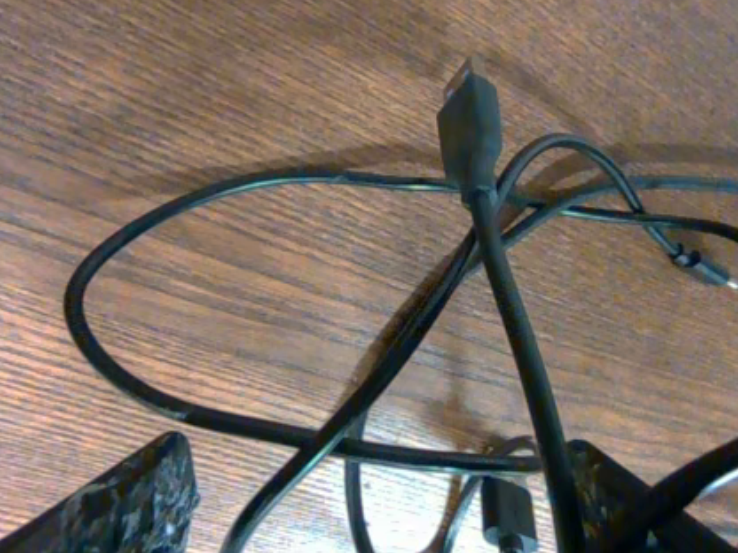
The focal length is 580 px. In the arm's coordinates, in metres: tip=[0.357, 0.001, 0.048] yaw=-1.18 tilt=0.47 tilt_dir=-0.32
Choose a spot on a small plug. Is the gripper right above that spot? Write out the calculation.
Small plug: at (471, 112)
Where the gripper would land: (313, 367)
Gap right in the picture ≈ 0.032 m
Gap up in the picture ≈ 0.064 m
Picture right, in the arm's axes = (cos(yaw), sin(yaw)) = (cos(-1.18), sin(-1.18)) = (0.381, -0.925)
Picture up, in the arm's axes = (-sin(yaw), cos(yaw)) = (0.925, 0.381)
Move = gap right × picture right + gap up × picture up = 0.032 × (0.381, -0.925) + 0.064 × (0.925, 0.381) = (0.071, -0.005) m
Goal = tip + move = (0.357, 0.001) + (0.071, -0.005) = (0.428, -0.004) m
Distance to move = √(0.071² + (-0.005)²) = 0.071 m
Lined up (within 0.02 m)? 0.071 ≥ 0.02, so no
